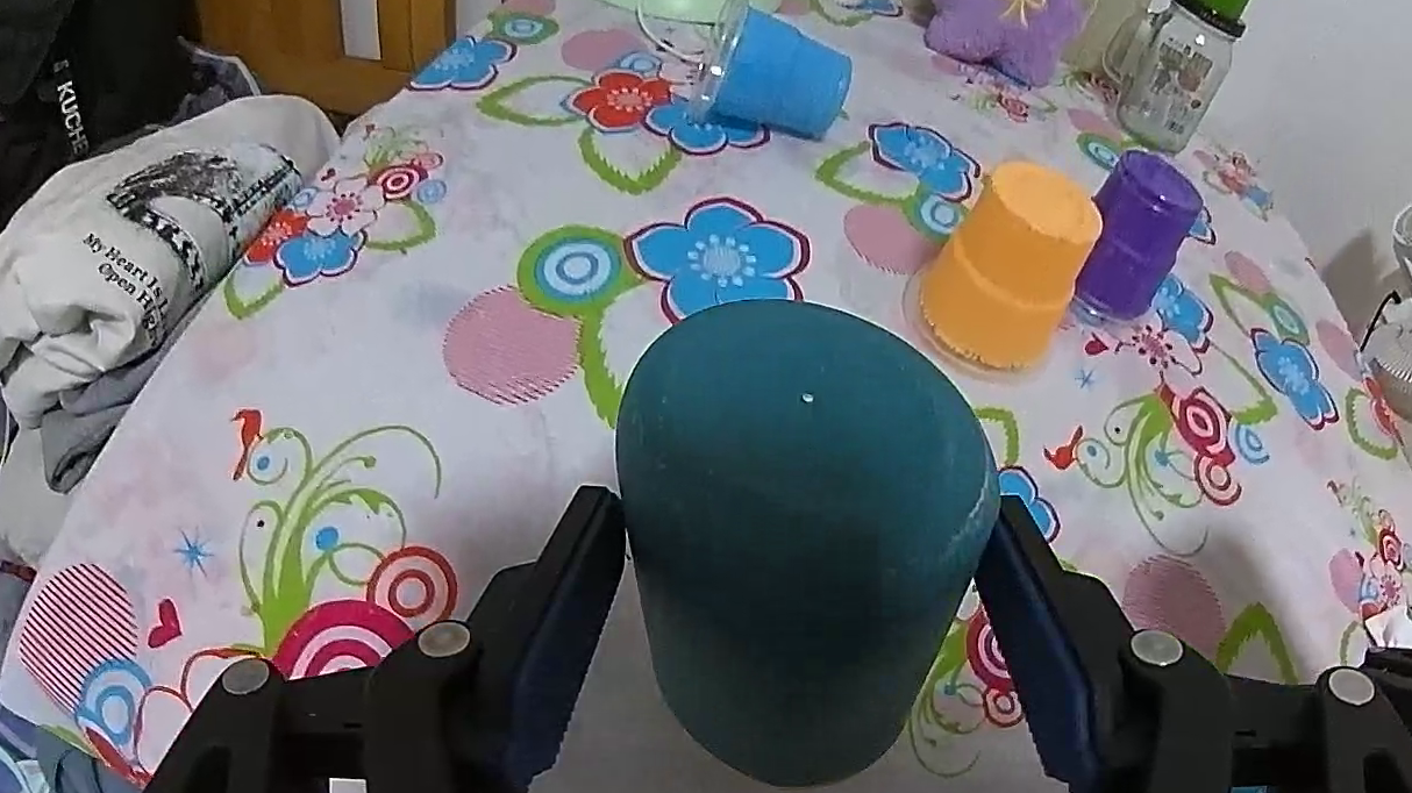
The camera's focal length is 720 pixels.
To get to the blue cup at pixel 776,74, must the purple cup at pixel 1142,237 move right or left in the picture?
left
quick depth q: does the dark teal cup at pixel 799,528 need to go farther from the cam or closer to the cam to get to the purple cup at pixel 1142,237?
farther
Considering only width, is the blue cup at pixel 776,74 narrow enough to pass between fingers opened to 10cm?
yes
Reply with right or left: which side of the blue cup at pixel 776,74 is the jar on in the image?
right
how far and which way, in camera directions (left/right, up/down, forward/back), is the orange cup at pixel 1008,266 from the purple cup at pixel 1142,237? Answer in centimetres. No need to be exact. Use signs: + is left and up and forward.
[9, -2, -5]
Is the orange cup at pixel 1008,266 narrow enough to fit between the fingers when they open to 7cm?
yes
Does the jar lie closer to the camera than the purple cup at pixel 1142,237, or farther from it?
farther
